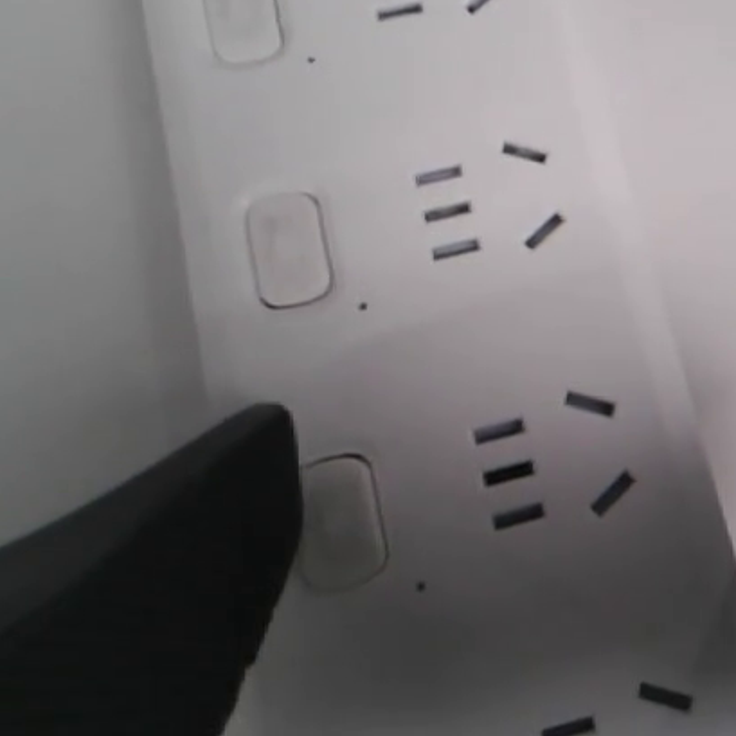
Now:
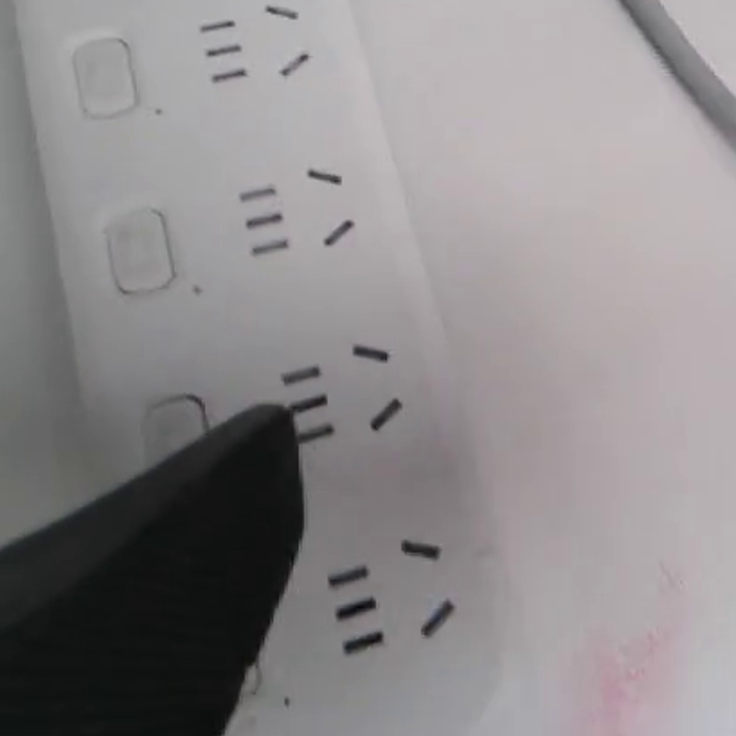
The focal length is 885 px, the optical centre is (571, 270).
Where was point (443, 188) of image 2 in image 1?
[660, 165]
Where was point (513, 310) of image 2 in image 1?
out of view
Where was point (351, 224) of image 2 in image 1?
[561, 219]
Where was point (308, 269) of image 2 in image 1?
[505, 279]
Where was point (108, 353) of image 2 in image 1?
[247, 388]
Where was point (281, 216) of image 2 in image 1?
[469, 207]
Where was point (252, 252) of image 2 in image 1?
[433, 256]
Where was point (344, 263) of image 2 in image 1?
[552, 273]
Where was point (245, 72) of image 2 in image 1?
[421, 8]
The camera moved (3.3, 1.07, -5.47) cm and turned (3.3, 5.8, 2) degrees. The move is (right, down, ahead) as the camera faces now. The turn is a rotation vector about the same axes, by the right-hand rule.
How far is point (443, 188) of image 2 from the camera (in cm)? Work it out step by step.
Match in image 1: (660, 165)
Lens distortion: small
Corrected for the turn = (660, 165) rotated by (-3.3, -5.8, -2) degrees = (567, 215)
Disparity in x = 567 - 443 = 124 px
Pixels from centre = 567 - 571 = -4 px
Depth = (focal length * move right - pixels from centre * move ahead) / disparity = (885 * 3.3 - (-4) * (-5.47)) / 124 = (2920.5 - 21.88) / 124 = 2898.62 / 124 = 23.4 cm
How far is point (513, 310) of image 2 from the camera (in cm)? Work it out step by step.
Match in image 1: out of view, so can't triangulate
Estimated depth ≈ 22.5 cm
